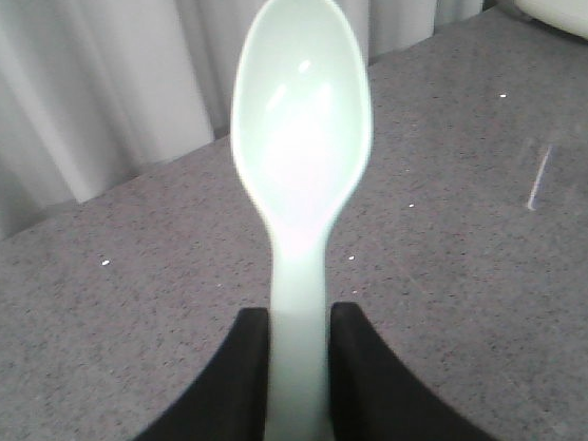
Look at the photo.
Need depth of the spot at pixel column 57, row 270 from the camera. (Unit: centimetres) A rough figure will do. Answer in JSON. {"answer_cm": 55}
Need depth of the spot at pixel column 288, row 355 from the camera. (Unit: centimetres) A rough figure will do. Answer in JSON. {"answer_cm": 11}
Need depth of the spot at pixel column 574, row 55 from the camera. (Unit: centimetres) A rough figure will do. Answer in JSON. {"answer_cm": 69}
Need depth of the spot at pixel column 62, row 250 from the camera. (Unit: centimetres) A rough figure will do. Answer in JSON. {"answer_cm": 56}
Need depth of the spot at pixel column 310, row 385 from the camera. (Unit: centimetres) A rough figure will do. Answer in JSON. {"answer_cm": 11}
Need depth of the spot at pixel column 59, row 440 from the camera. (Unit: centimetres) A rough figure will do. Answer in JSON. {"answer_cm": 43}
